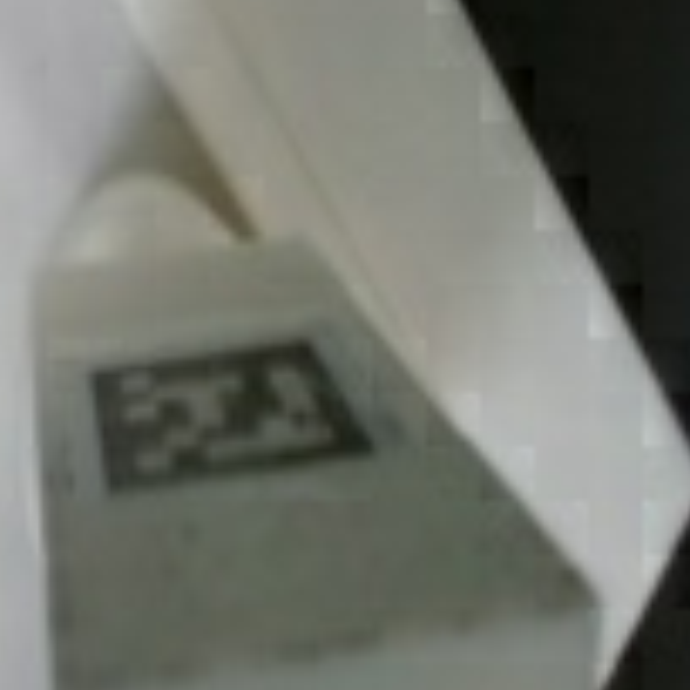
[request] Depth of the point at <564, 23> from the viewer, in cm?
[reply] around 16.3 cm
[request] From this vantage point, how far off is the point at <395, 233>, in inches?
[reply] around 5.2 in
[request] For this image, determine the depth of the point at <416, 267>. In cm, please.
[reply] around 13.2 cm
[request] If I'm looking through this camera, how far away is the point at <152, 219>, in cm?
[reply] around 14.5 cm
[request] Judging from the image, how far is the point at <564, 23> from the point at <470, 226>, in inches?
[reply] around 1.5 in
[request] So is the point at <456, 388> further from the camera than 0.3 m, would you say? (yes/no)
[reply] no
